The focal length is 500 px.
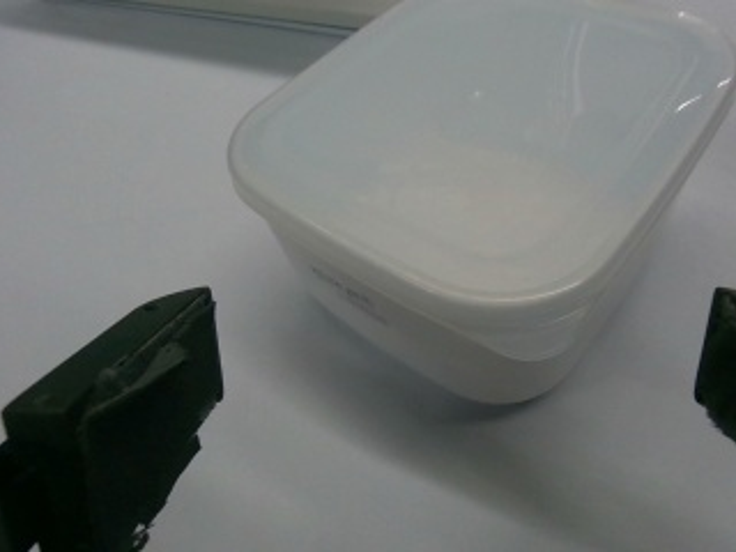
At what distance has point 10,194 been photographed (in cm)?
26.8

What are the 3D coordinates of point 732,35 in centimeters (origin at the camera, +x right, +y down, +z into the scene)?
(17.9, -11.9, 22.9)

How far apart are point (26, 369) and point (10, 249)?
0.073 m

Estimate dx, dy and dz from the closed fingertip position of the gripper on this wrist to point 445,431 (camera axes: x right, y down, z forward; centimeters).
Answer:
(0.4, 4.1, 3.9)

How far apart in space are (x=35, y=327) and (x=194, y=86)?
0.159 m

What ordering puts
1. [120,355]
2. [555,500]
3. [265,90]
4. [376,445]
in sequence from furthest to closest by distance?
[265,90] → [376,445] → [555,500] → [120,355]

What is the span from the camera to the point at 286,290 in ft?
0.641

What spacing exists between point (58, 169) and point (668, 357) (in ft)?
0.965

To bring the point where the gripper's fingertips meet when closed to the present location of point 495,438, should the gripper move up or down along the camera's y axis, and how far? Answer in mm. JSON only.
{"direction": "down", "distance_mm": 42}

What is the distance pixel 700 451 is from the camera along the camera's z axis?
0.427 ft

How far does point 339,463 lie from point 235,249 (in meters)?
0.102

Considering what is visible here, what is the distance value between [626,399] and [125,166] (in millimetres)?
250

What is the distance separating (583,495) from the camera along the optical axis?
131 millimetres

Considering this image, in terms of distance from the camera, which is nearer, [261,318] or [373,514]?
[373,514]

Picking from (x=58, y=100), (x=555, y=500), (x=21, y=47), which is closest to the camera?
(x=555, y=500)

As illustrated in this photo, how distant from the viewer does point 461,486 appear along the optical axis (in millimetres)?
140

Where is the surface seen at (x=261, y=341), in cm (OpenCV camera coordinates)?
(-3.8, 2.4, 18.4)

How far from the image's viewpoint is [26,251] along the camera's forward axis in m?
0.239

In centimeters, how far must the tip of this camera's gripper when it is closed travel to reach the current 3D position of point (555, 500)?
6.7

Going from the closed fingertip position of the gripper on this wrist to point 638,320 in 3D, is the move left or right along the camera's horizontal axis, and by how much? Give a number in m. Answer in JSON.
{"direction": "right", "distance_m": 0.070}

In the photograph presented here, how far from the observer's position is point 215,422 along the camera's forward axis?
169 mm

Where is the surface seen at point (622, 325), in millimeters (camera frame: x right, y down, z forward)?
(83, 16, 157)

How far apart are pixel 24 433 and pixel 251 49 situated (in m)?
0.295

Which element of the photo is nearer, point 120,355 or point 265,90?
point 120,355

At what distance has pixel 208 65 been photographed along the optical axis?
0.308 metres

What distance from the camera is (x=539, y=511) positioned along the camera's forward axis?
13.2 centimetres

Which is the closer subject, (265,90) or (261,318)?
(261,318)
